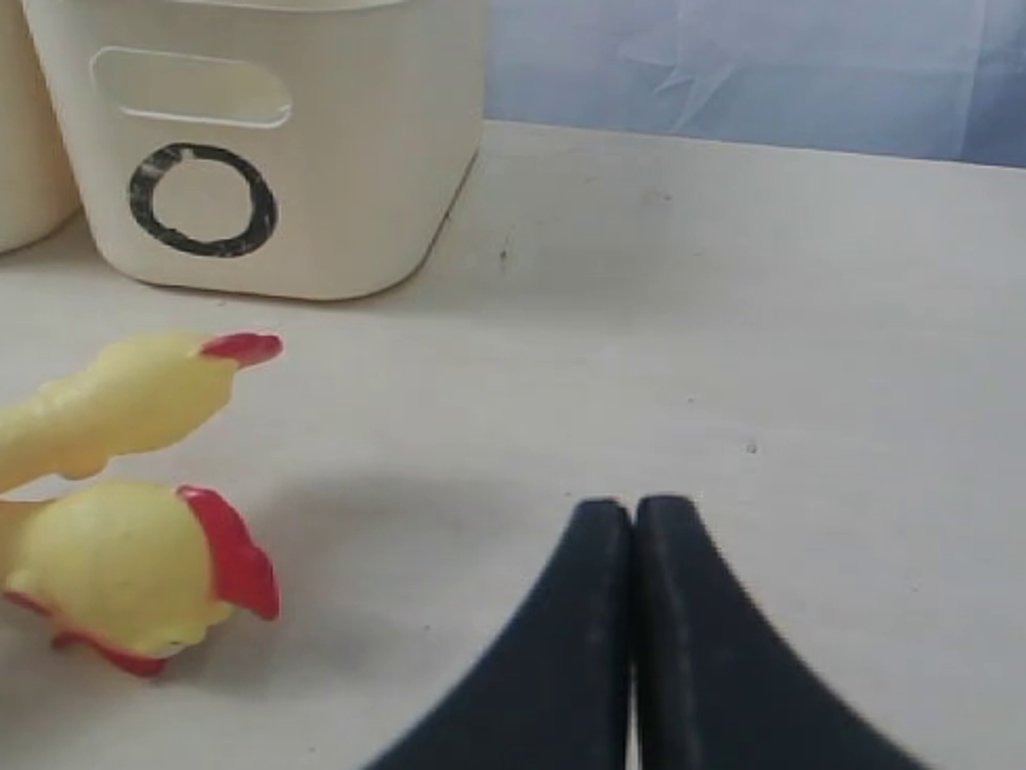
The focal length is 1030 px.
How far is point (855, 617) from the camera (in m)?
0.36
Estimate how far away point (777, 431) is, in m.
0.44
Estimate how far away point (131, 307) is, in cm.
47.7
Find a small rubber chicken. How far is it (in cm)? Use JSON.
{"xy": [131, 565], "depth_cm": 29.5}
